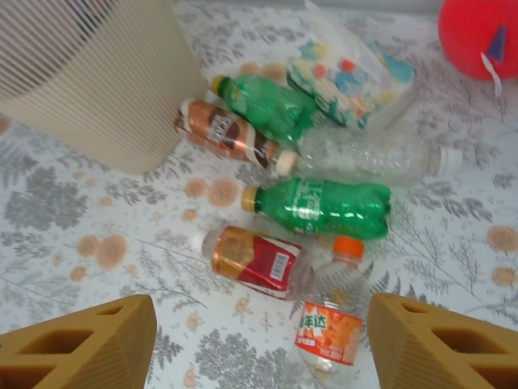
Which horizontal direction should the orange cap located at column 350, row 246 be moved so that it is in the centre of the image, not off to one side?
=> Left.
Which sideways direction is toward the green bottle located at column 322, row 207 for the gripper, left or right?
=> Right.
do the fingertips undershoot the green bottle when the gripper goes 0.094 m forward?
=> Yes.
